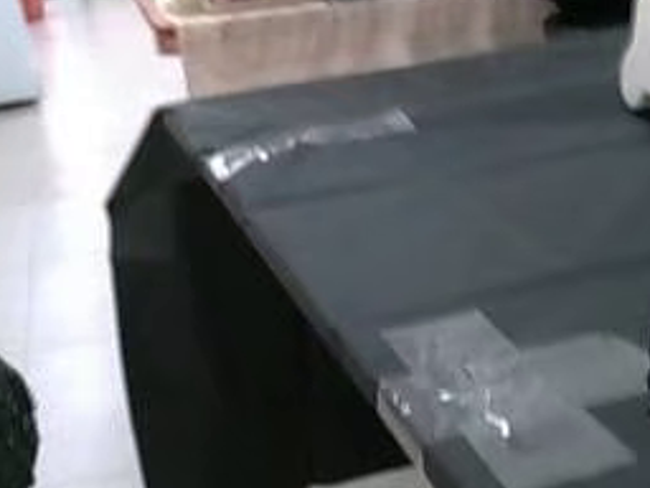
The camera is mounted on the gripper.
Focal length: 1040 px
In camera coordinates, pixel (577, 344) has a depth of 0.487 m.
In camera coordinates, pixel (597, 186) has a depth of 0.680 m.
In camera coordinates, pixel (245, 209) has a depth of 0.708 m.
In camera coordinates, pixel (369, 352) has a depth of 0.503 m.
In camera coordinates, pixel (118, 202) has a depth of 1.019 m.
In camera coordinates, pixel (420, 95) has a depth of 0.930 m.
